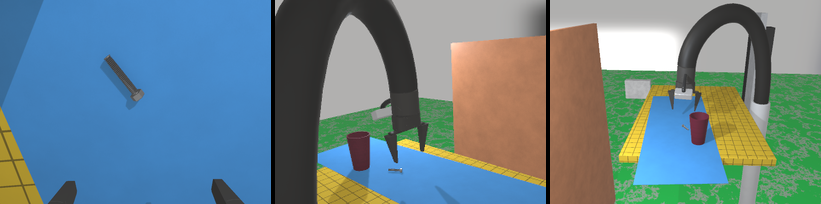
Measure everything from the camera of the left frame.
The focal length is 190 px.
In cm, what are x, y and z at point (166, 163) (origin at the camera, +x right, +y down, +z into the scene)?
(2.9, 5.8, 18.3)

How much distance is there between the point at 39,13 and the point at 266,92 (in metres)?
0.182

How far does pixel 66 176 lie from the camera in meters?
0.186

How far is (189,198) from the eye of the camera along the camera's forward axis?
201 mm

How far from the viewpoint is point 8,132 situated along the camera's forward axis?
16.6 cm

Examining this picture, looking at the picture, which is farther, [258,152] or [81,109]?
[258,152]

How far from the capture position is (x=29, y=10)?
13.0 centimetres

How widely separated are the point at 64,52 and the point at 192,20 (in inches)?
3.71

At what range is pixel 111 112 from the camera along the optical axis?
0.161 metres

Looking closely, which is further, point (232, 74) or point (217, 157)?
point (217, 157)

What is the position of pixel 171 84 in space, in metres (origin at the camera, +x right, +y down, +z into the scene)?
(0.029, -0.014, 0.153)

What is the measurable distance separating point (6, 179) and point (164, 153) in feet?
0.505

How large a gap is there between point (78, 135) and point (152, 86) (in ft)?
0.253

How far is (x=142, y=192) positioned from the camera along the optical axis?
19.6cm

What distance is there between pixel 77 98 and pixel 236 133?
14.1cm

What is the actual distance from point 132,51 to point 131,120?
57 mm

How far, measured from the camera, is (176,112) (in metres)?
0.163

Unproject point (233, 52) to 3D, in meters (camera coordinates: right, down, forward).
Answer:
(0.074, -0.037, 0.145)

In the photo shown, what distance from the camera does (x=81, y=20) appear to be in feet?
0.437

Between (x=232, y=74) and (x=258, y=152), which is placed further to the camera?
(x=258, y=152)

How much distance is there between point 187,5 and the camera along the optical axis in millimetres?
131

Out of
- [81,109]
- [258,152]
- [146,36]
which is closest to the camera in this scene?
[146,36]

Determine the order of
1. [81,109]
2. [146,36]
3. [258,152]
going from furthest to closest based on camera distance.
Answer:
[258,152] > [81,109] > [146,36]
